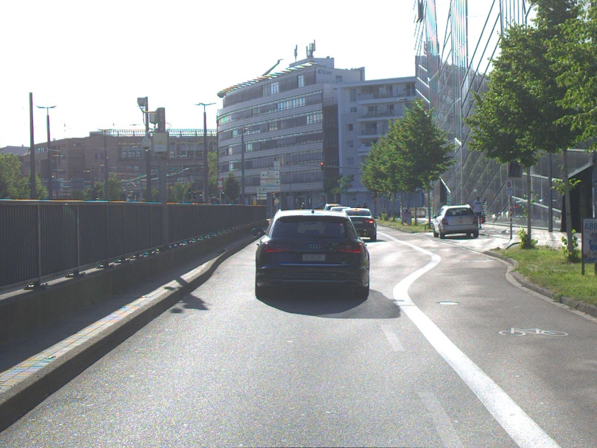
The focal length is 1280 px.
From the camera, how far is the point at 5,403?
29.0 feet

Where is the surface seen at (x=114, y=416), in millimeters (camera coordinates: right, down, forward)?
(-1320, 1373, 9216)

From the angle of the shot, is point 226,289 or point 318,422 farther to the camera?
point 226,289

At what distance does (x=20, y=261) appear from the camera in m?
13.5

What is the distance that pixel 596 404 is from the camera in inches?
390

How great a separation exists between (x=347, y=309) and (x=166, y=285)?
12.7ft

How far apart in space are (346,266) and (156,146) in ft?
29.6

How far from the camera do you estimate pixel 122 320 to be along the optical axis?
1515 cm

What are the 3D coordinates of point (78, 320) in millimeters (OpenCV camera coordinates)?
(-2580, 1125, 15006)

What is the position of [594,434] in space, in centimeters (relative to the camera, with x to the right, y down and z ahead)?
(199, 141, 858)

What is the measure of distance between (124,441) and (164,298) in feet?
33.1

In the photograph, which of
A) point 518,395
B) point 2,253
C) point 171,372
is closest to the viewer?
point 518,395

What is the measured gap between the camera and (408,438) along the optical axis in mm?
8443

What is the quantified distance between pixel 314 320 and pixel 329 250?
254cm

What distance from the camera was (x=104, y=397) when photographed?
1009cm

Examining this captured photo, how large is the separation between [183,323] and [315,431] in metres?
7.76

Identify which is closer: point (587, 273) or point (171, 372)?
point (171, 372)

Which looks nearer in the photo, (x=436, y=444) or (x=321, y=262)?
(x=436, y=444)

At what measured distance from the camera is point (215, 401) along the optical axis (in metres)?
10.0

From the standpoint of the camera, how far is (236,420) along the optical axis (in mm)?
9021

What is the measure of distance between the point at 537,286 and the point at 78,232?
10.2 metres

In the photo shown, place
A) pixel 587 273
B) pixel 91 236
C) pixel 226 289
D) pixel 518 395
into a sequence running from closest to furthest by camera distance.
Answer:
1. pixel 518 395
2. pixel 91 236
3. pixel 226 289
4. pixel 587 273

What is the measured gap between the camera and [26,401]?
909 cm
